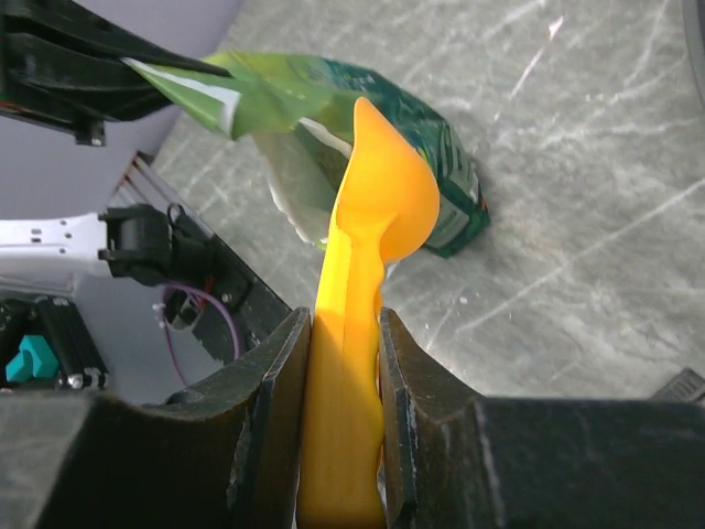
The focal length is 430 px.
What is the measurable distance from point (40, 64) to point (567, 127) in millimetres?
414

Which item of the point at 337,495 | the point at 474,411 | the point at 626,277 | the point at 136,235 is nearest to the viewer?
the point at 474,411

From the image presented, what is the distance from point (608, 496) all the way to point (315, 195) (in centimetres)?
26.4

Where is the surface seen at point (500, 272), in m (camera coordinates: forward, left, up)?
(0.420, -0.136, -0.010)

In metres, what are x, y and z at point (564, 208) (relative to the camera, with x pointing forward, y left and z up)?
(0.402, -0.190, 0.050)

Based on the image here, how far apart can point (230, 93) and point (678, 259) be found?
36.3 cm

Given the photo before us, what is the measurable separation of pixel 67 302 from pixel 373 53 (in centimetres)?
66.9

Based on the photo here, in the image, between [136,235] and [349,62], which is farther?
[349,62]

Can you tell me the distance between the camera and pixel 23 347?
661mm

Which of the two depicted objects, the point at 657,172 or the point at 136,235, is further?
the point at 136,235

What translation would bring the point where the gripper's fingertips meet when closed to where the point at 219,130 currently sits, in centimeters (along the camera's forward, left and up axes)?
(9.4, 7.4, 9.3)

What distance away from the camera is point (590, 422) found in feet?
0.11

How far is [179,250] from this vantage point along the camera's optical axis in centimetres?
55.9

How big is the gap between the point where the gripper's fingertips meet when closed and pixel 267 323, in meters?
0.42

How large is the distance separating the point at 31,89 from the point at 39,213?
24.40 inches

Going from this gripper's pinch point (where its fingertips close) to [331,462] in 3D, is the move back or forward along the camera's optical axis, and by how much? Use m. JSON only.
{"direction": "back", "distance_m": 0.045}

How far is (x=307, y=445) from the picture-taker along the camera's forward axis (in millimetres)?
108

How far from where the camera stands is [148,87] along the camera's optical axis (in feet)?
0.87

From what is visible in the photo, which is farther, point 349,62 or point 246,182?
point 246,182

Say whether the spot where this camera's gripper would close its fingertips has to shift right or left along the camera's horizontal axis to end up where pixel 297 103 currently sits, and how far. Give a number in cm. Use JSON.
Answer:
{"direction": "left", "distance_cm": 3.4}

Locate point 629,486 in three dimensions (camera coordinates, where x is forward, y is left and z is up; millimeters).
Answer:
(29, -18, -15)

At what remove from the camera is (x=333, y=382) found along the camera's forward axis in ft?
0.39

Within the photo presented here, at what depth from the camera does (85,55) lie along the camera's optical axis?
0.23 m

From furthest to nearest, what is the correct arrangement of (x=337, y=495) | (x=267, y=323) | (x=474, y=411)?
(x=267, y=323) → (x=337, y=495) → (x=474, y=411)

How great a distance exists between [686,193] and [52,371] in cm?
82.7

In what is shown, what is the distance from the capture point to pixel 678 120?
1.213ft

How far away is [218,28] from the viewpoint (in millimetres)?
736
